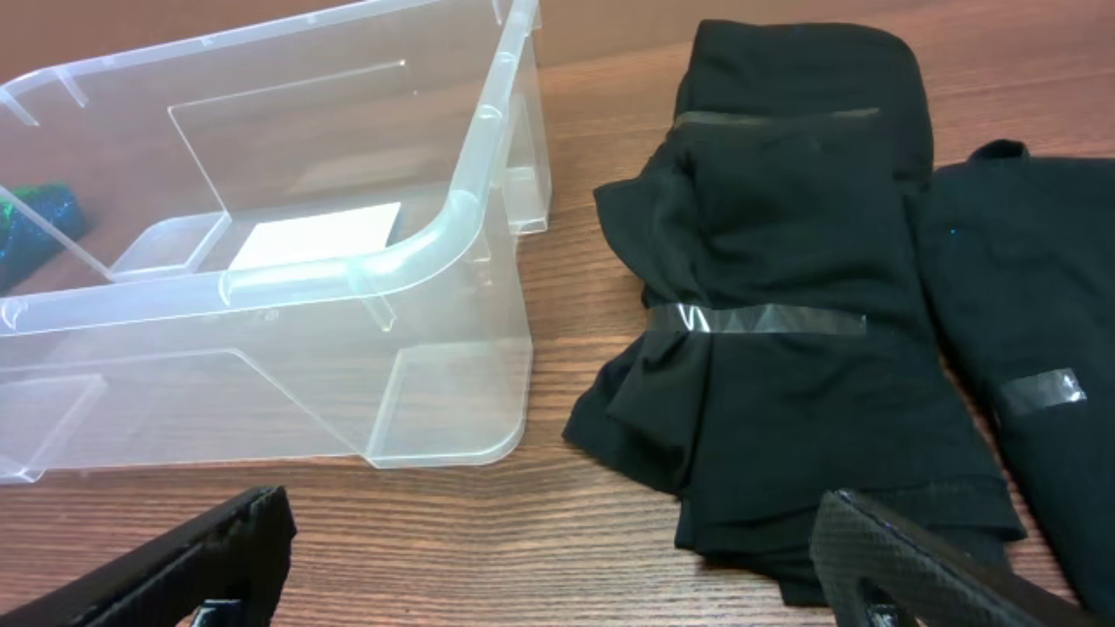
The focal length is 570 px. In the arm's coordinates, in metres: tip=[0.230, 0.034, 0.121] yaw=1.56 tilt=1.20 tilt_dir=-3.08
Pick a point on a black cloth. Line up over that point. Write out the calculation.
Black cloth: pixel (1013, 220)
Going straight down, the gripper lands: below the picture
Gap right in the picture ≈ 0.183 m
Gap up in the picture ≈ 0.157 m
Picture right, in the arm's axes = (cos(yaw), sin(yaw)) = (cos(1.56), sin(1.56)) = (0.011, 1.000)
Picture up, in the arm's axes = (-sin(yaw), cos(yaw)) = (-1.000, 0.011)
Move = gap right × picture right + gap up × picture up = 0.183 × (0.011, 1.000) + 0.157 × (-1.000, 0.011) = (-0.155, 0.185) m
Target = tip + move = (0.230, 0.034) + (-0.155, 0.185) = (0.075, 0.219) m
Length of the move = √((-0.155)² + 0.185²) = 0.241 m
Lined up before moving (within 0.02 m)? 0.241 ≥ 0.02, so no
